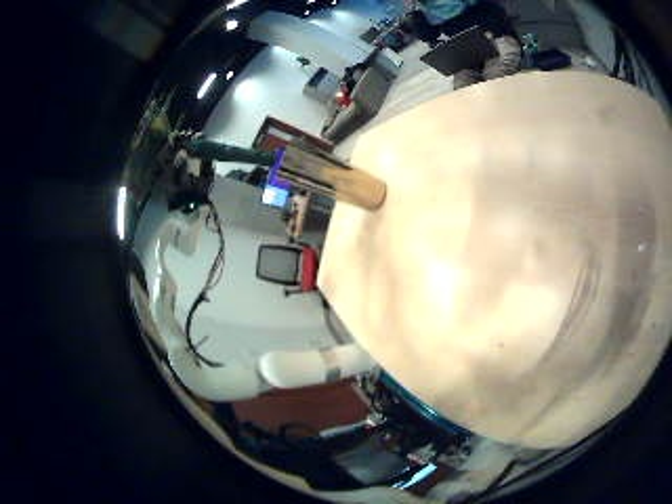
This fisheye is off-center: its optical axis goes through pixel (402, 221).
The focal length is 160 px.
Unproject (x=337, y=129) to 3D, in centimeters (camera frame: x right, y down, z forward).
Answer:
(-126.3, -175.1, 257.0)

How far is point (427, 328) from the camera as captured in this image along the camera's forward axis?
260mm

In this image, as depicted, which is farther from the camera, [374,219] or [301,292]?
[301,292]

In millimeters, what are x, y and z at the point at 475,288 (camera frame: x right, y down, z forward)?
(114, 107, 227)

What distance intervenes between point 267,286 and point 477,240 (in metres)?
2.310

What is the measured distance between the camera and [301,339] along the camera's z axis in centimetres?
129.3

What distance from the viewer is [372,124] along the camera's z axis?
7.512ft

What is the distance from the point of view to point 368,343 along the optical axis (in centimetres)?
34.7

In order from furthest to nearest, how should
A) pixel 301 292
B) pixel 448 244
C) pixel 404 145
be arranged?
1. pixel 301 292
2. pixel 404 145
3. pixel 448 244

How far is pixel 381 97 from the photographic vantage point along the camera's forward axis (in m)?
2.236

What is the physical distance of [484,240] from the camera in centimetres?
23.9

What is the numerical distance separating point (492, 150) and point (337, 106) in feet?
12.585

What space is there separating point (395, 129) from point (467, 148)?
1.058 feet

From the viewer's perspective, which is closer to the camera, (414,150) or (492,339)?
(492,339)

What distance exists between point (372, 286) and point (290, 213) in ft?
5.759

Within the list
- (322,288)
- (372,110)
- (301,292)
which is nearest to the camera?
(322,288)

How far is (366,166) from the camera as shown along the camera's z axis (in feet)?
1.906

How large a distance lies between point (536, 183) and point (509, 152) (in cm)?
7.9

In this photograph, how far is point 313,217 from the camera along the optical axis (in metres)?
2.208

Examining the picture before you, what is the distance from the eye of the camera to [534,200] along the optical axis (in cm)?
19.6

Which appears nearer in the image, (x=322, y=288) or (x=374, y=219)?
(x=374, y=219)

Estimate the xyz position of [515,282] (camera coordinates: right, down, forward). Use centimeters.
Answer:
(16.1, 8.8, 18.9)

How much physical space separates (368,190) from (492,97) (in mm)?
388
